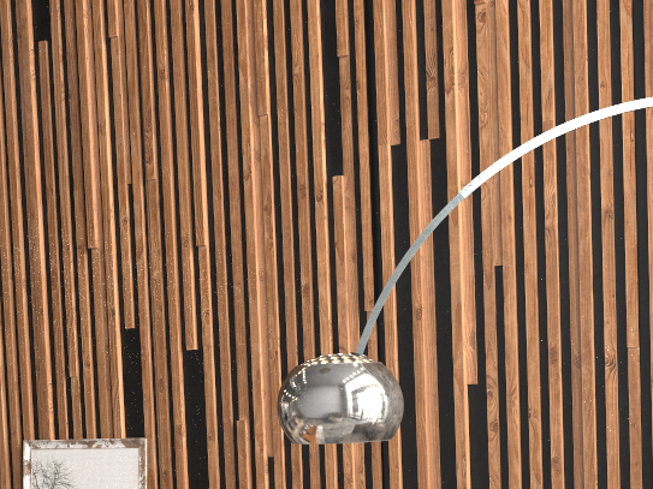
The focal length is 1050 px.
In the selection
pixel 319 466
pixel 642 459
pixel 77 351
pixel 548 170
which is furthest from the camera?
pixel 77 351

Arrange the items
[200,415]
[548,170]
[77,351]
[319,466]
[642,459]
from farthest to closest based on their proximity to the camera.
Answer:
1. [77,351]
2. [200,415]
3. [319,466]
4. [548,170]
5. [642,459]

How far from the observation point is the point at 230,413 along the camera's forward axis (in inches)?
182

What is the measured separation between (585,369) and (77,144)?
2.61 m

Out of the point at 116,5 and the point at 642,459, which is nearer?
the point at 642,459

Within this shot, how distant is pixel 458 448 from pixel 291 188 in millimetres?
1334

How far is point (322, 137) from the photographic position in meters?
4.55

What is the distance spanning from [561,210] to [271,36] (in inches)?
58.8

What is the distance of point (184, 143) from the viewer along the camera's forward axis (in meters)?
4.86

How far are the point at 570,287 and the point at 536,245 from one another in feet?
0.70

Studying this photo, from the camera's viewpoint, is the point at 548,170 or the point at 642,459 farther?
the point at 548,170

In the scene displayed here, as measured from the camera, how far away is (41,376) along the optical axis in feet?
16.7

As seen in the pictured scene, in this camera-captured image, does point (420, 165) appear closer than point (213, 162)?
Yes

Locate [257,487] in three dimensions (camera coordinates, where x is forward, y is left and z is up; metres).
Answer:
(4.50, 0.30, -1.05)

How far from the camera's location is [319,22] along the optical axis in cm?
463

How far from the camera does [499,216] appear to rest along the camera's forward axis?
4168mm

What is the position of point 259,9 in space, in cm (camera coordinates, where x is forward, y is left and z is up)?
(474, 28, 97)

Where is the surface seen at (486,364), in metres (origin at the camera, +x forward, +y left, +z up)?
(4.12, -0.63, -0.47)

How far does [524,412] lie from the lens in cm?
404

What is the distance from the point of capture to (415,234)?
4.30 meters

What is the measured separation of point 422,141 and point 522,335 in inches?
34.8

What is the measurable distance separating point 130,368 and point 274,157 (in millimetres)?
1181

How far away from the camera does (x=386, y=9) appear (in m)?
4.50
